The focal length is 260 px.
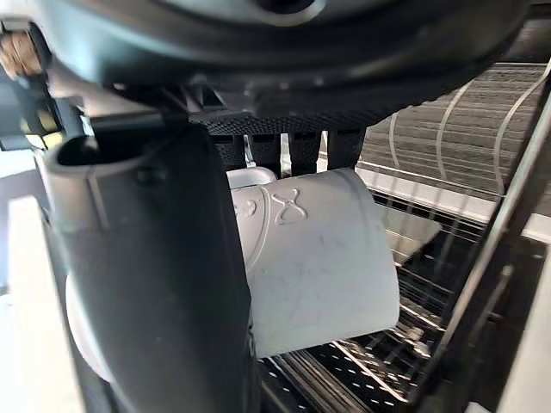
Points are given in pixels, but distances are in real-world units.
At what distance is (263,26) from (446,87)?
0.136 ft

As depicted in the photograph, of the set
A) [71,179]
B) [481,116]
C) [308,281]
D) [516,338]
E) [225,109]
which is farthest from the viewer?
[481,116]

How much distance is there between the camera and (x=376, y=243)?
0.302 feet

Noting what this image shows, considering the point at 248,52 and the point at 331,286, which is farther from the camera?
the point at 331,286

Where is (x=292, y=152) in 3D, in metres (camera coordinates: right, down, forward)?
(0.006, -0.028, 0.126)

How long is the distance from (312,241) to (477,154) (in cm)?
69.2

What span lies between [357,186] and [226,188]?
58 millimetres

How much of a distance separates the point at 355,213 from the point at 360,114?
35mm

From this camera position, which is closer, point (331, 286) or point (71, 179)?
point (71, 179)

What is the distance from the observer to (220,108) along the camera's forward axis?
2.46 inches

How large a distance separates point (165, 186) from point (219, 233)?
0.053ft

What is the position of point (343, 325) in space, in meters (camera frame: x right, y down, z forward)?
(0.022, 0.039, 0.090)

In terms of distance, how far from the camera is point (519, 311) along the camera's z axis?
322 millimetres

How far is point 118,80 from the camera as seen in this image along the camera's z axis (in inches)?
1.94

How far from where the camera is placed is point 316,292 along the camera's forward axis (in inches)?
3.42

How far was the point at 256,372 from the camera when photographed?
3.17 inches

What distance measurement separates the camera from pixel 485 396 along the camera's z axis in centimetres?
23.3

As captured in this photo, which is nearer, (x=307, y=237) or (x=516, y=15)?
(x=516, y=15)

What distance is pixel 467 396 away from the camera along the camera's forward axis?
23.4 centimetres

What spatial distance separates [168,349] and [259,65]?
0.06m

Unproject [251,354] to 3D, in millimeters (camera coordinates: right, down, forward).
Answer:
(-8, 42, 77)

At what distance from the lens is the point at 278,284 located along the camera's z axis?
8.5cm

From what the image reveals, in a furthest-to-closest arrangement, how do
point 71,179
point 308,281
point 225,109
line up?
point 308,281 → point 225,109 → point 71,179
